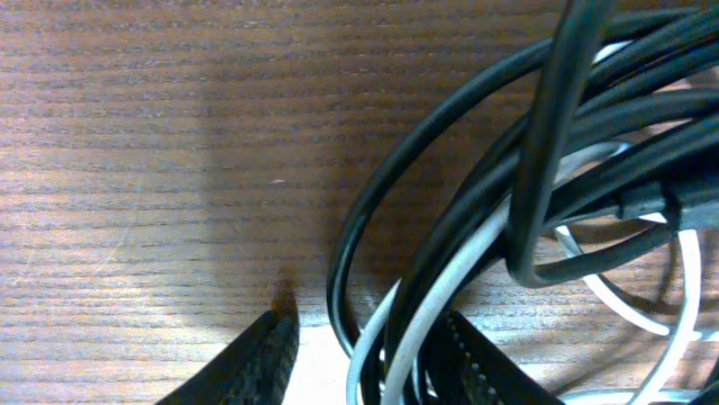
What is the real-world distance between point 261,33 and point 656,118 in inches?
3.00

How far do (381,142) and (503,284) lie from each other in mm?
48

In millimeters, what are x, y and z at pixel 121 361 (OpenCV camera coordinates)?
(-67, 44, 100)

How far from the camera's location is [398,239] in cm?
8.9

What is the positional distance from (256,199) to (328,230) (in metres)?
0.018

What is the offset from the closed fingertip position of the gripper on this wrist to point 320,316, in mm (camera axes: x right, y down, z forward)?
(-10, -4, 0)

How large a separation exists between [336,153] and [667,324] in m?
0.098

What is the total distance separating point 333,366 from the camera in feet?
0.329

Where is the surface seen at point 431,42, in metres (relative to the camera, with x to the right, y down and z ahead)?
(0.015, -0.034, 0.076)

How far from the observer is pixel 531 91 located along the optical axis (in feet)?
0.260

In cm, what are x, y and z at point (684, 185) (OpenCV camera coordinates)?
(5.4, -0.3, 6.1)

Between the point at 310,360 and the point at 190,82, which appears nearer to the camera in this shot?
the point at 190,82

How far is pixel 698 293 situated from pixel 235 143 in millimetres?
119

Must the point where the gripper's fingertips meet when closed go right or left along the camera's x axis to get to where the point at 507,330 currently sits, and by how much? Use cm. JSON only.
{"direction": "right", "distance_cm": 4.0}

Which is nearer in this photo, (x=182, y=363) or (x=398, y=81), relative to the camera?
(x=398, y=81)

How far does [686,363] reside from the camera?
10.0 centimetres

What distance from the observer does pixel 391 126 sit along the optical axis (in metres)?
0.081

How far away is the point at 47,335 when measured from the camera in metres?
0.098

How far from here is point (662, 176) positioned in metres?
0.062

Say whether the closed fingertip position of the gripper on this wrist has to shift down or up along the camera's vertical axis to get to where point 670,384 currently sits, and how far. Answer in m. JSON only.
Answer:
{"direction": "down", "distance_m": 0.017}

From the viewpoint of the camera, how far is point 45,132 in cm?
8.2

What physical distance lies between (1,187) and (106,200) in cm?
2.4

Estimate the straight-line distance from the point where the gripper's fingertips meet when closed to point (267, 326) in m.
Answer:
0.025

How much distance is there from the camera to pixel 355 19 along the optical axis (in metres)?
0.075
